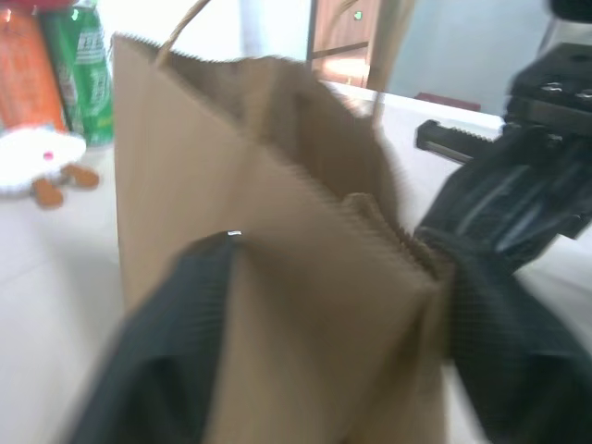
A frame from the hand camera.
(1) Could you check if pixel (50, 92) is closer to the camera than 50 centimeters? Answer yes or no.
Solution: yes
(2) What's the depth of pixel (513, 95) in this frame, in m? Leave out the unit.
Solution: 0.14
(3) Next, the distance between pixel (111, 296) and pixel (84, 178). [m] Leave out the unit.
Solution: 0.16
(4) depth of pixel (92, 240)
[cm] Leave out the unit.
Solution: 28
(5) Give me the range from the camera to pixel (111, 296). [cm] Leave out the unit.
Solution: 23
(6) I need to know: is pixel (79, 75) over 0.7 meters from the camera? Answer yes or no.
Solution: no
